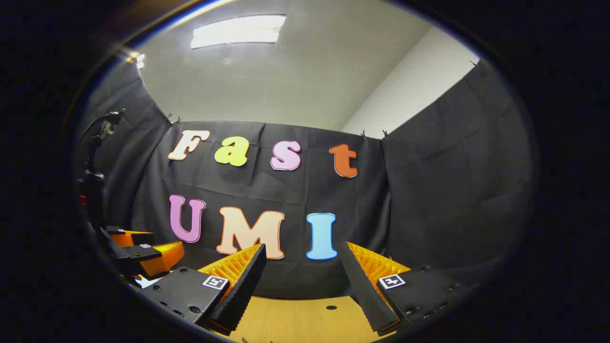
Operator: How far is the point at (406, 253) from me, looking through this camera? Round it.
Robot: 0.62 metres
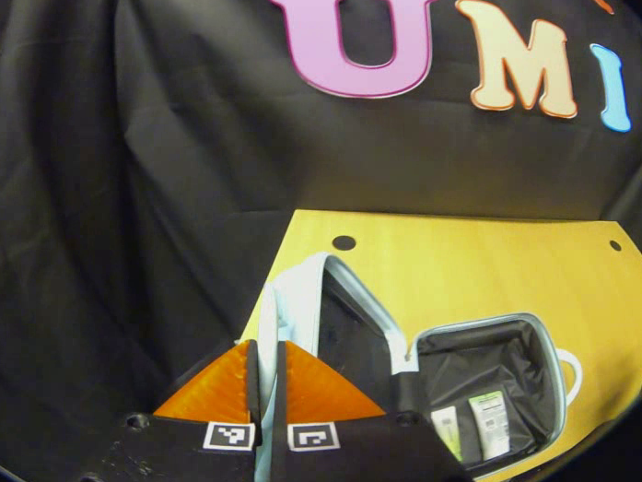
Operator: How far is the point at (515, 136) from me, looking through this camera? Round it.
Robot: 0.54 metres
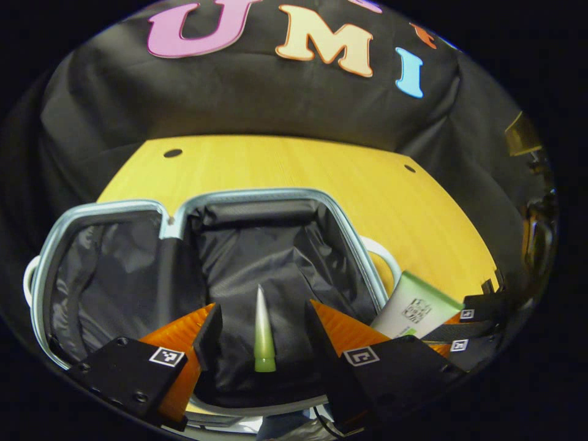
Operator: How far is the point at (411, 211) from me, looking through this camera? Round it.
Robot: 0.45 metres
